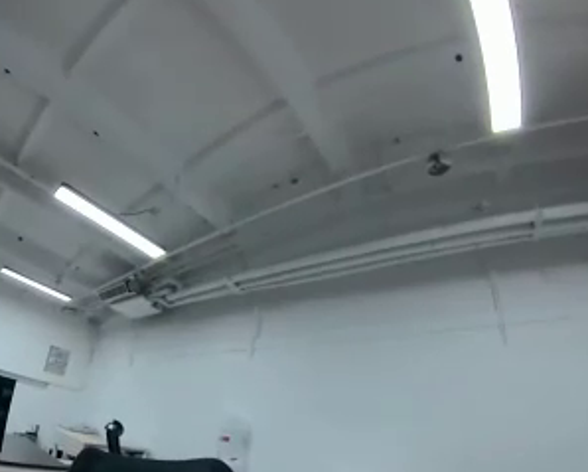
- I'd like to know which is nearer the camera: the spot at pixel (127, 76) or the wall sign @ (54, 358). Tell me briefly.
- Going with the spot at pixel (127, 76).
